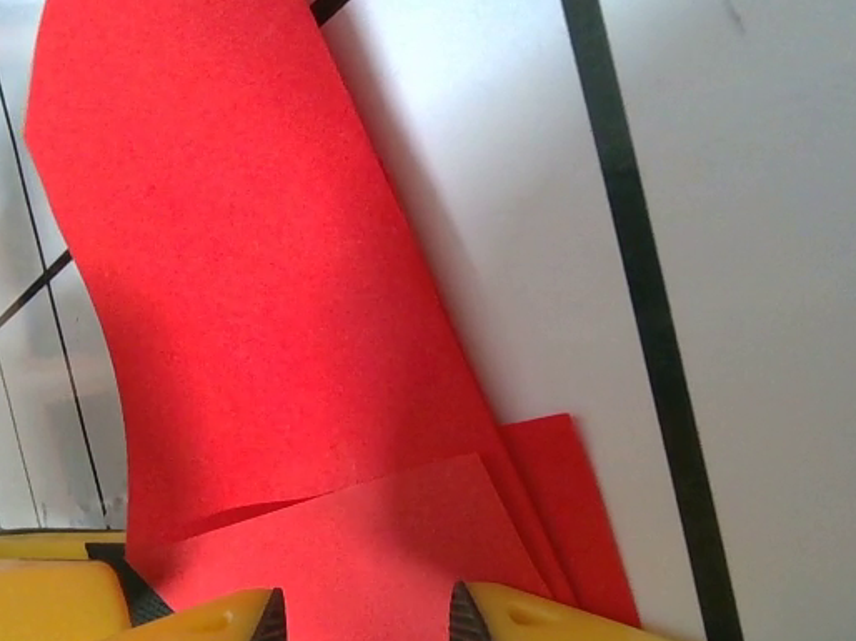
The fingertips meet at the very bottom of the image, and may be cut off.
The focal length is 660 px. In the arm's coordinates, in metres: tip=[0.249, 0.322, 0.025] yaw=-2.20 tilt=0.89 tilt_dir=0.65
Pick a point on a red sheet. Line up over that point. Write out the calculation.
Red sheet: pixel (287, 357)
Where the gripper would land: (415, 596)
Error right in the picture ≈ -0.027 m
Error up in the picture ≈ 0.032 m
Picture right, in the arm's axes = (cos(yaw), sin(yaw)) = (cos(-2.20), sin(-2.20)) = (-0.589, -0.808)
Picture up, in the arm's axes = (-sin(yaw), cos(yaw)) = (0.808, -0.589)
Move = error right × picture right + error up × picture up = -0.027 × (-0.589, -0.808) + 0.032 × (0.808, -0.589) = (0.042, 0.003) m
Goal = tip + move = (0.249, 0.322) + (0.042, 0.003) = (0.291, 0.325) m
Distance to move = √(0.042² + 0.003²) = 0.042 m
Already lined up (within 0.02 m)? 0.042 ≥ 0.02, so no
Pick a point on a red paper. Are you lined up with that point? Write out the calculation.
Red paper: pixel (547, 448)
Where the gripper would land: (415, 596)
Error right in the picture ≈ 0.018 m
Error up in the picture ≈ 0.027 m
Picture right, in the arm's axes = (cos(yaw), sin(yaw)) = (cos(-2.20), sin(-2.20)) = (-0.589, -0.808)
Picture up, in the arm's axes = (-sin(yaw), cos(yaw)) = (0.808, -0.589)
Move = error right × picture right + error up × picture up = 0.018 × (-0.589, -0.808) + 0.027 × (0.808, -0.589) = (0.011, -0.030) m
Goal = tip + move = (0.249, 0.322) + (0.011, -0.030) = (0.260, 0.292) m
Distance to move = √(0.011² + (-0.030)²) = 0.032 m
Lined up (within 0.02 m)? 0.032 ≥ 0.02, so no
